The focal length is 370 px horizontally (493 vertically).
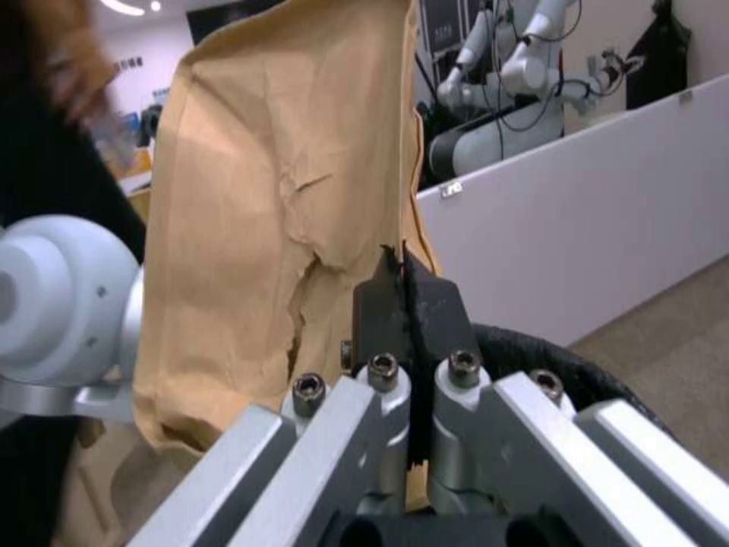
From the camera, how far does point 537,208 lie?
83.4 cm

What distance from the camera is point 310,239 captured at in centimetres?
18.6

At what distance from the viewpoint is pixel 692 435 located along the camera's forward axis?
69.8 cm

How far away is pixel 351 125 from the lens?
0.588ft

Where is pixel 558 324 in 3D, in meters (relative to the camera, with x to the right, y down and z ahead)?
(0.482, 0.096, 0.921)

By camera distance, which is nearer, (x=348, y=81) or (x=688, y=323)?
(x=348, y=81)

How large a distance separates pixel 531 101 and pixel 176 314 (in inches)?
57.76

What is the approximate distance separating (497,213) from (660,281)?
58.6 centimetres

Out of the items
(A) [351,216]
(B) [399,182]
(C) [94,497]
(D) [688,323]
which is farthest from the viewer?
(D) [688,323]

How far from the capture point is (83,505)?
0.770 m

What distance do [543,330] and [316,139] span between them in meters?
0.871

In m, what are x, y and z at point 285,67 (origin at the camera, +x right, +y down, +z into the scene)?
(-0.042, -0.081, 0.192)

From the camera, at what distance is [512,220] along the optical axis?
0.818 m

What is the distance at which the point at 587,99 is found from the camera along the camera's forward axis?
1.352 m

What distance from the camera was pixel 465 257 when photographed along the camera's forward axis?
0.794m

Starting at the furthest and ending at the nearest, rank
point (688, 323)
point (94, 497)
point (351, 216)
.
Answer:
point (688, 323) > point (94, 497) > point (351, 216)

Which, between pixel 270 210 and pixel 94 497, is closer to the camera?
pixel 270 210

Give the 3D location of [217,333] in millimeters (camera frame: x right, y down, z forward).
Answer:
(-78, 23, 194)

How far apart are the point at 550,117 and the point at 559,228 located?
25.77 inches

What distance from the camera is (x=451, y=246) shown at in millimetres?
778

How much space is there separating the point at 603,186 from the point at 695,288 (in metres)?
0.432

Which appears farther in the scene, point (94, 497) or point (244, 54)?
point (94, 497)

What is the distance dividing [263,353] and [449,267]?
2.088 ft
